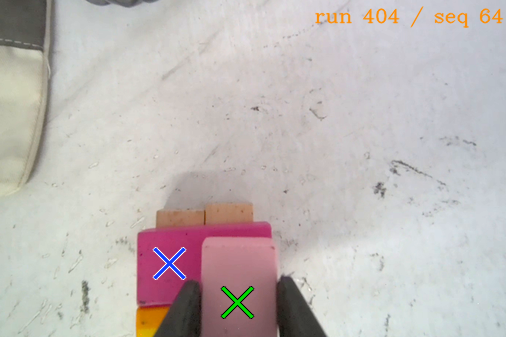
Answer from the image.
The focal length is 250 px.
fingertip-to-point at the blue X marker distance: 3.2 cm
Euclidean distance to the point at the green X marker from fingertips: 0.5 cm
